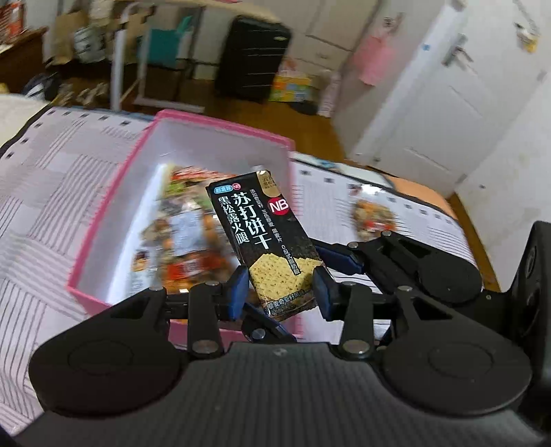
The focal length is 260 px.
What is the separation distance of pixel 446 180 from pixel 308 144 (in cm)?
110.7

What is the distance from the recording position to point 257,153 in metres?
0.394

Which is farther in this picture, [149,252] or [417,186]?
[417,186]

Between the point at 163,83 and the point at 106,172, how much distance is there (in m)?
1.175

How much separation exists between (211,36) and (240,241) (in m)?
1.605

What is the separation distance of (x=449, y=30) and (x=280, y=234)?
141.6cm

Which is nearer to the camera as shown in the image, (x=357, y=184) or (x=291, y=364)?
(x=291, y=364)

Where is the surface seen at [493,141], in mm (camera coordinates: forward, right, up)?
(1280, 1516, 508)

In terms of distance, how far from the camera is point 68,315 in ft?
0.687

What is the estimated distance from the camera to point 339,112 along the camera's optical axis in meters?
1.643

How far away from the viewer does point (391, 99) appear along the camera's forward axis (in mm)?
1175

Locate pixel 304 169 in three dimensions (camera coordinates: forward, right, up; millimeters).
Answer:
(528, 54, 92)

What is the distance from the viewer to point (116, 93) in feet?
2.465

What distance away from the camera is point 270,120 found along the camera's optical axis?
4.842 ft

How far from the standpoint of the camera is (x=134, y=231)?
31.4 cm

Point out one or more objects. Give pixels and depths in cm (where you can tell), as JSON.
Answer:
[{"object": "striped bedsheet", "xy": [38, 193]}, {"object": "pink open-topped cardboard box", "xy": [114, 203], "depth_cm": 23.9}]

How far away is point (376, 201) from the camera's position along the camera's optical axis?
0.536 m

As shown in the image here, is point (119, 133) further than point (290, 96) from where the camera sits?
No
